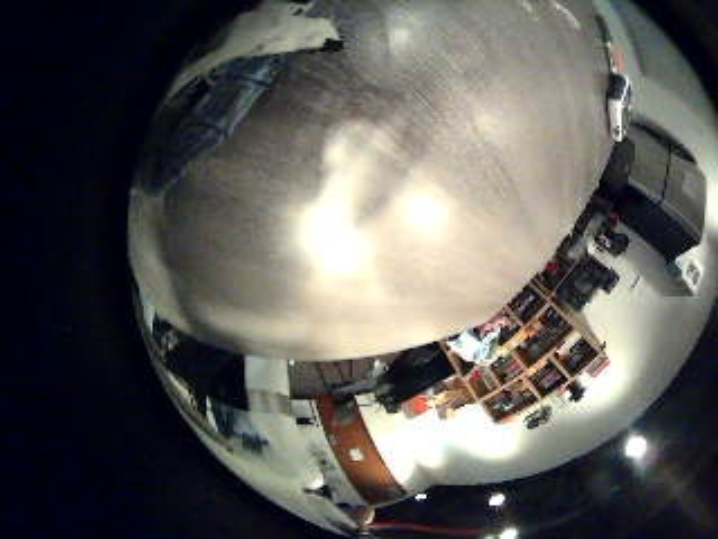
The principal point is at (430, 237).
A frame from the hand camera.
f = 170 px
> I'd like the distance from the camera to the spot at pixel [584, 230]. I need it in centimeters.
Maybe 142.7 centimeters.
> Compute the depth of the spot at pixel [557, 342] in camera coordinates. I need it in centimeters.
Depth: 135.3 centimeters.
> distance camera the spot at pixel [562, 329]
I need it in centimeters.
137.0 centimeters or so.
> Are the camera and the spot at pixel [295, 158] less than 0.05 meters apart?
No
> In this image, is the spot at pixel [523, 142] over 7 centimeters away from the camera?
Yes
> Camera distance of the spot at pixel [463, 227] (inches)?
Approximately 7.1 inches.
